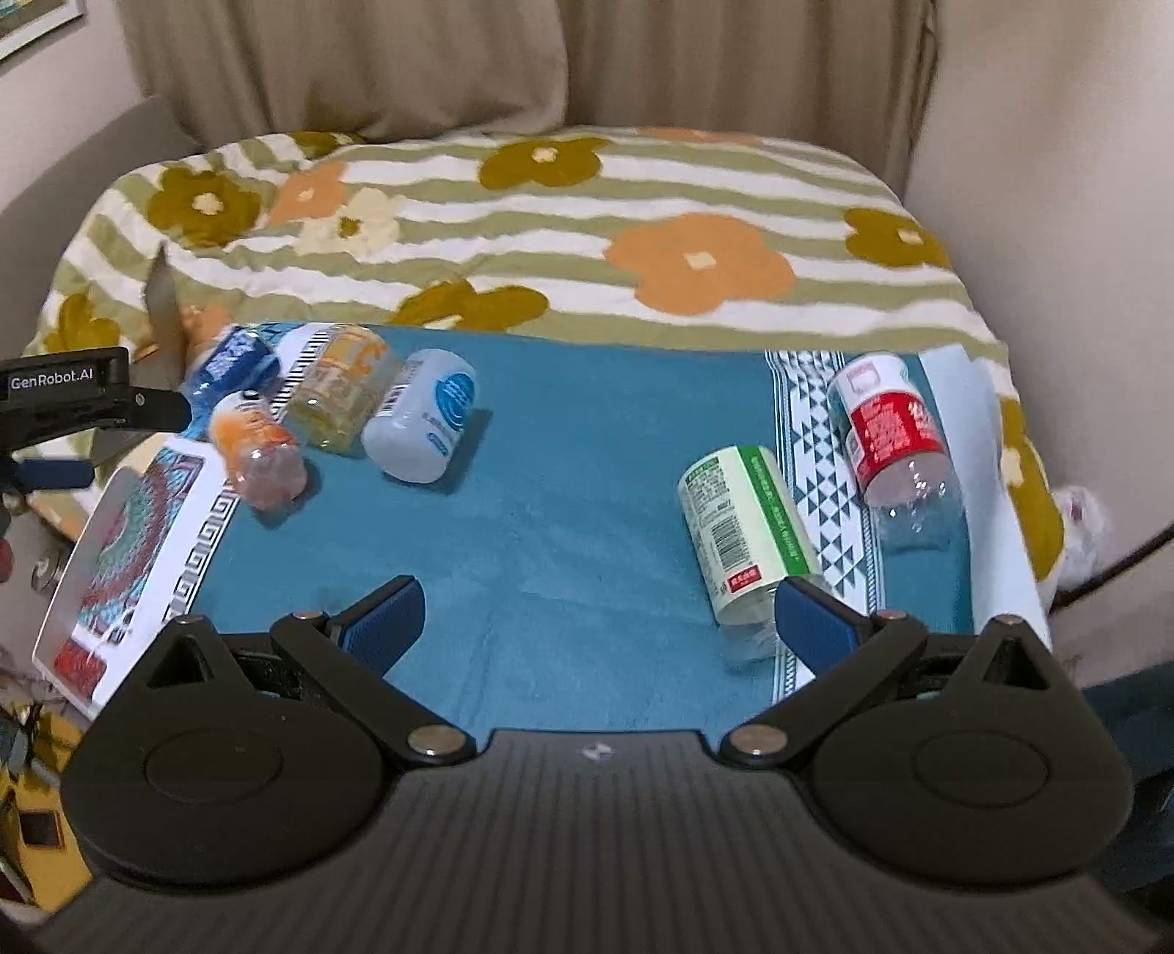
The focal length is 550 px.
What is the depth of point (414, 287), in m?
0.816
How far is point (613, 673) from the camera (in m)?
0.280
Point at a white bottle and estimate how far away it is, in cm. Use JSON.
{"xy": [413, 432], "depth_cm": 32.0}
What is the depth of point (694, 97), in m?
1.158
